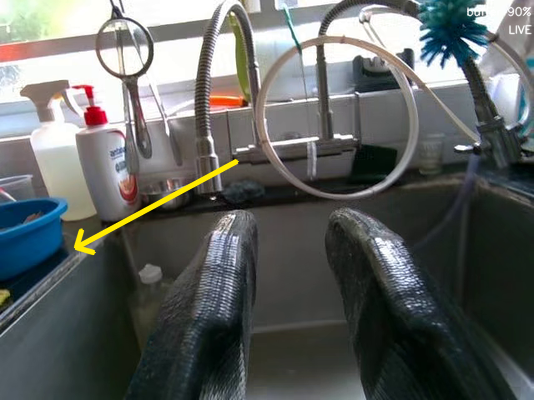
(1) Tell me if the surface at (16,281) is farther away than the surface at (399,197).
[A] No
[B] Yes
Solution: A
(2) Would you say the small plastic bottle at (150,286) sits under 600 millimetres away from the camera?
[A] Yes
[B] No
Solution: A
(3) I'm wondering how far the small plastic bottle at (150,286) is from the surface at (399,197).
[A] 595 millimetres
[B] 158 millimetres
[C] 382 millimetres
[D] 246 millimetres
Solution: C
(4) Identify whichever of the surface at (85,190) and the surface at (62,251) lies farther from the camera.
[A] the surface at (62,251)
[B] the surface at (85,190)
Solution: B
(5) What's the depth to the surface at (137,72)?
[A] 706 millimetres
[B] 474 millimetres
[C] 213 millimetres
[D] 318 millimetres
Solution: B
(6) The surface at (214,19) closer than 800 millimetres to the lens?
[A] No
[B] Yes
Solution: B
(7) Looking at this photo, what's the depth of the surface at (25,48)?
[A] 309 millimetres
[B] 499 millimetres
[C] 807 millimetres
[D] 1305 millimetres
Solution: B
